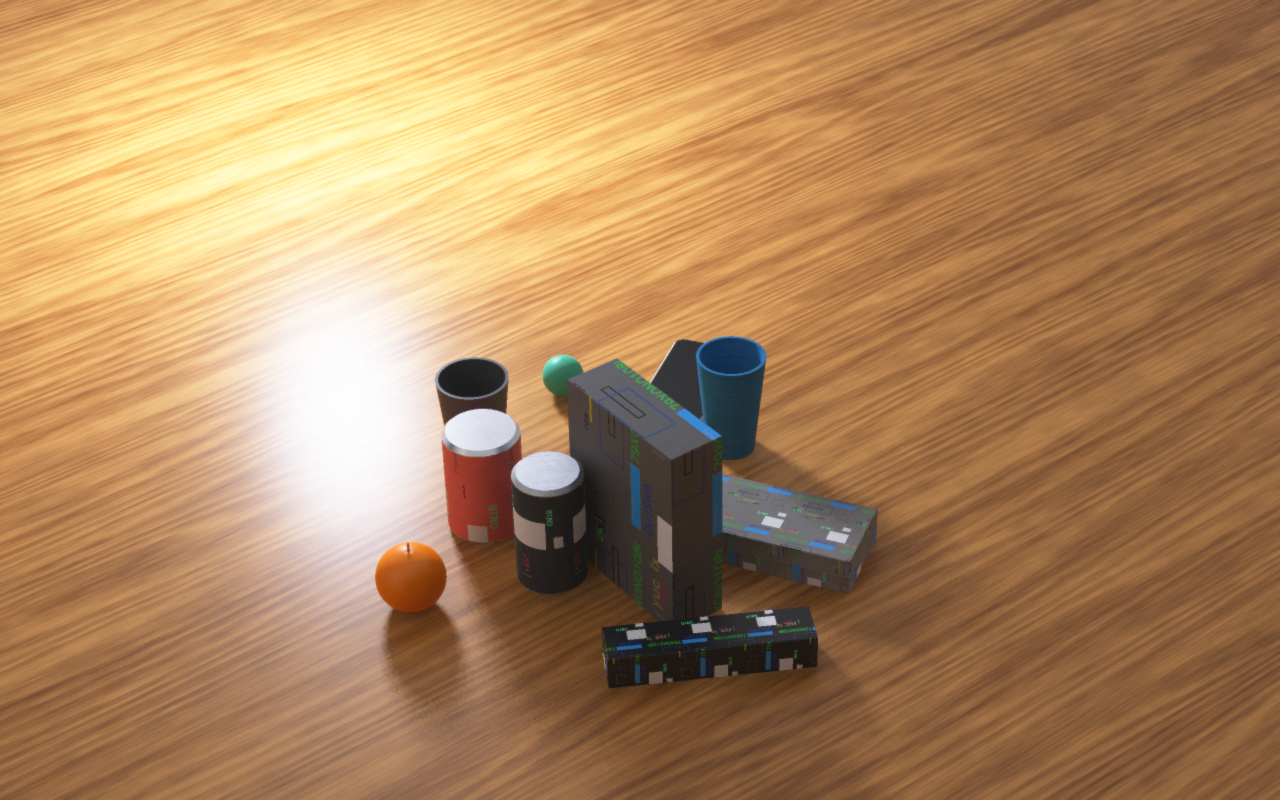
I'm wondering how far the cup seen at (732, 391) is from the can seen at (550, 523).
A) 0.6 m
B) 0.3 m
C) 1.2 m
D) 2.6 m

B

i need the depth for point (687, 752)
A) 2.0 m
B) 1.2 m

A

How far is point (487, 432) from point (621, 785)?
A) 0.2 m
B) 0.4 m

B

